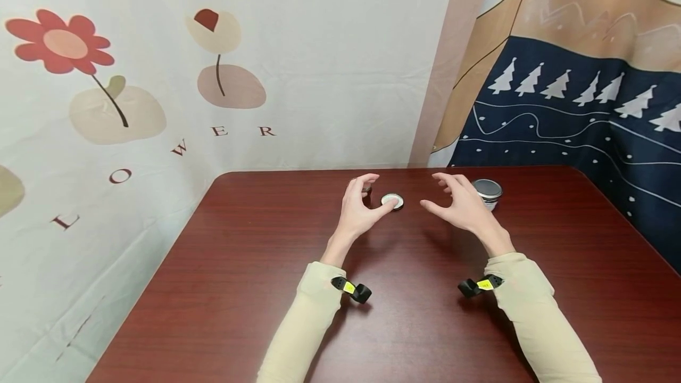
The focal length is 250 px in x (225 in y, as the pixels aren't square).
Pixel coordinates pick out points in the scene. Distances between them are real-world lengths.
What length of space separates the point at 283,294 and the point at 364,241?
0.20m

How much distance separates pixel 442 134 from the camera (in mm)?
614

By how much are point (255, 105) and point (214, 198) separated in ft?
0.98

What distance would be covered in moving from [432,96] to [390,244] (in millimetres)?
364

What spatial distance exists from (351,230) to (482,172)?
452 millimetres

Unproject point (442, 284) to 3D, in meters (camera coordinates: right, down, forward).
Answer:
(0.172, 0.192, 0.467)

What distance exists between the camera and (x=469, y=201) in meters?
0.42

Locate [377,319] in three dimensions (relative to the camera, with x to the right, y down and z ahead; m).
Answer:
(0.047, 0.247, 0.433)

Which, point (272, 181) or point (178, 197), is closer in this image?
point (178, 197)

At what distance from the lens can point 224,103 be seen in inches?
22.61

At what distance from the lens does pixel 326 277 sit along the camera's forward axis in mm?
385

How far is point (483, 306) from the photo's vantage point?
43.6 centimetres

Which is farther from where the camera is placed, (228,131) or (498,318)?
(228,131)

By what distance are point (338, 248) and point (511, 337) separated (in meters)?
0.32

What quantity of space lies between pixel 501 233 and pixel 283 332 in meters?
0.37

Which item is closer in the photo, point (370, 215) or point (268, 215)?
point (370, 215)

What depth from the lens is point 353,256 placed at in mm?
532

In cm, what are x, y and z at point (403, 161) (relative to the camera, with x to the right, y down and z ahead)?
(14.7, -8.9, 69.3)

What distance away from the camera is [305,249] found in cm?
54.2

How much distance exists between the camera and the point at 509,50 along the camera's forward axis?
47.4 centimetres

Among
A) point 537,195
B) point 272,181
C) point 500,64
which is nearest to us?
point 500,64

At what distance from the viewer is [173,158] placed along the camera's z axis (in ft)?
1.85

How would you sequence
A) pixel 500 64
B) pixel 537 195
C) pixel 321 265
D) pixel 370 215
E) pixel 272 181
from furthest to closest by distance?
1. pixel 272 181
2. pixel 537 195
3. pixel 500 64
4. pixel 370 215
5. pixel 321 265
